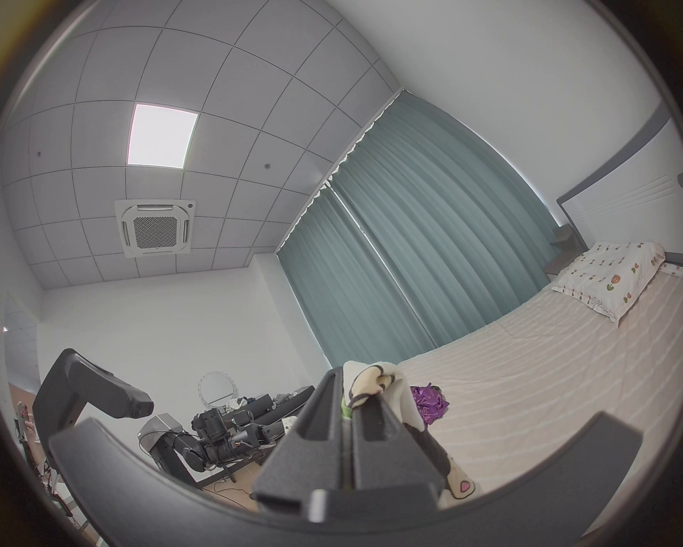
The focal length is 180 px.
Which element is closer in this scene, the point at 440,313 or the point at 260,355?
the point at 440,313

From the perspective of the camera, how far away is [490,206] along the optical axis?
1.327 metres

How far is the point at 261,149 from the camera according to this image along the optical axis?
1.618 metres

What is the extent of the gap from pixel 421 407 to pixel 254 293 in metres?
3.056

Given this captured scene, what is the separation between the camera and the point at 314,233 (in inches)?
108.19

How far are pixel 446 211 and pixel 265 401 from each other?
293.5cm

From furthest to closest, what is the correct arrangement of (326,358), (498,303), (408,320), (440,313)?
1. (326,358)
2. (408,320)
3. (440,313)
4. (498,303)

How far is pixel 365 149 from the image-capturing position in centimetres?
205.3

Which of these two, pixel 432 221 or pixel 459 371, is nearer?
pixel 459 371

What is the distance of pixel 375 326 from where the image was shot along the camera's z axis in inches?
87.45

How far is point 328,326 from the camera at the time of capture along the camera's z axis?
8.982ft

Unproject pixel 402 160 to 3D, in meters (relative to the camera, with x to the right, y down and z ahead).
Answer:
(0.675, -1.247, 1.782)

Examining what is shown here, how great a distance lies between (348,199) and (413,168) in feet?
2.938

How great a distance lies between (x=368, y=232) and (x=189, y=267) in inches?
109.25

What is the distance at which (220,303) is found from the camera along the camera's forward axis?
2.558m

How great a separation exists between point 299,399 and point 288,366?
633 millimetres

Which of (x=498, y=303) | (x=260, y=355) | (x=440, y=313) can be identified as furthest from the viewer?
(x=260, y=355)

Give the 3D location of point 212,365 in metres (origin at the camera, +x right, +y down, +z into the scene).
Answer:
(-1.729, 1.227, 1.989)

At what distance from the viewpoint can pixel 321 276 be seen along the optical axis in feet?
8.984

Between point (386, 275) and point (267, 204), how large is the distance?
184.6 centimetres

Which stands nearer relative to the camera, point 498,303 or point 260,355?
point 498,303

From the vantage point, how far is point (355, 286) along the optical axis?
2.359 metres

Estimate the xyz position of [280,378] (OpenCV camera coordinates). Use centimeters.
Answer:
(-92.6, 158.4, 248.3)
